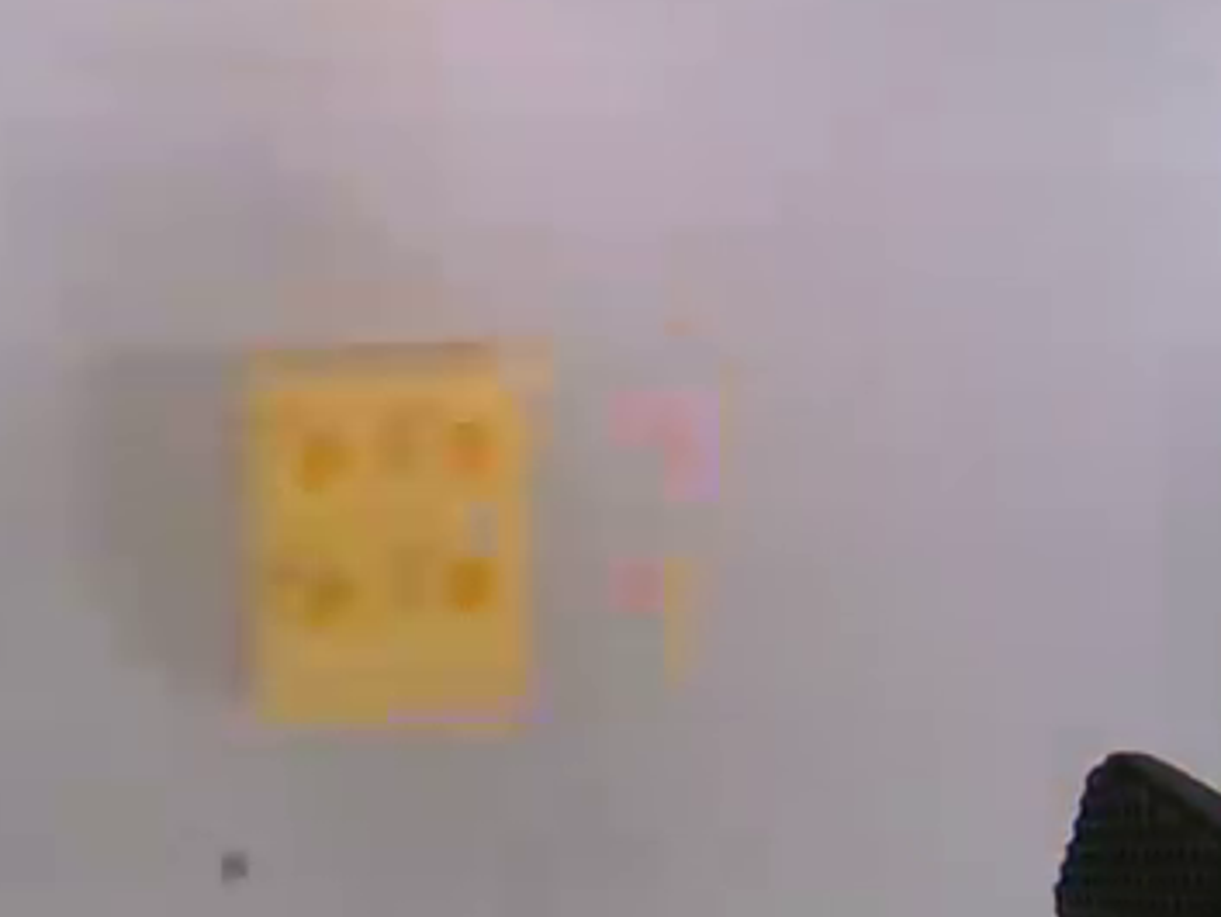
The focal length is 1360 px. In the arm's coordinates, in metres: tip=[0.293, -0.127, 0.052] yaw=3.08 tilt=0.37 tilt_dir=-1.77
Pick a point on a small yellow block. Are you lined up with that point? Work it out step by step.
Small yellow block: at (392, 455)
Going straight down, the gripper lands at: (392, 587)
Offset right in the picture ≈ 0.000 m
Offset up in the picture ≈ 0.015 m
Picture right, in the arm's axes = (cos(yaw), sin(yaw)) = (cos(3.08), sin(3.08)) = (-0.998, 0.062)
Picture up, in the arm's axes = (-sin(yaw), cos(yaw)) = (-0.062, -0.998)
Move = offset right · picture right + offset up · picture up = 0.000 · (-0.998, 0.062) + 0.015 · (-0.062, -0.998) = (-0.001, -0.015) m
Target = tip + move = (0.293, -0.127) + (-0.001, -0.015) = (0.292, -0.142) m
Length of the move = √((-0.001)² + (-0.015)²) = 0.015 m
Lined up (within 0.02 m)? 0.015 < 0.02, so yes
